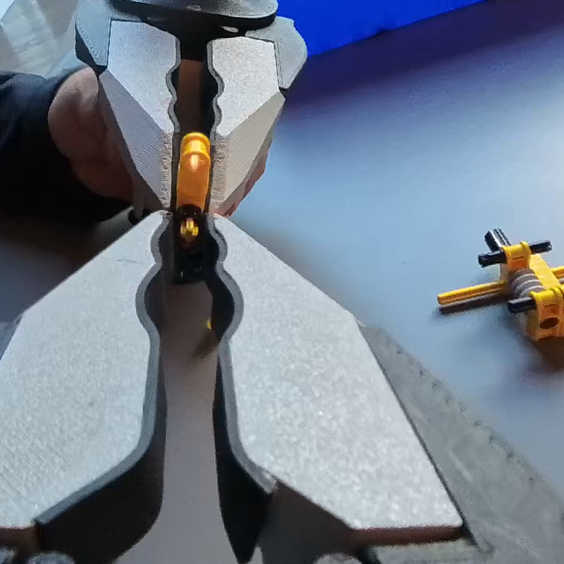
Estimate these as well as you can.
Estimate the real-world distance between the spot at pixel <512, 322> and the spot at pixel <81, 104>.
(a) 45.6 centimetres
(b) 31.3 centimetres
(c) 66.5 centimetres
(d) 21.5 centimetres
d

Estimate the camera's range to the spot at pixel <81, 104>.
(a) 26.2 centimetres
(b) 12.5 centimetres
a

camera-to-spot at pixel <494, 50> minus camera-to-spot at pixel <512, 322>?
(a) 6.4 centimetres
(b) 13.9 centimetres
b

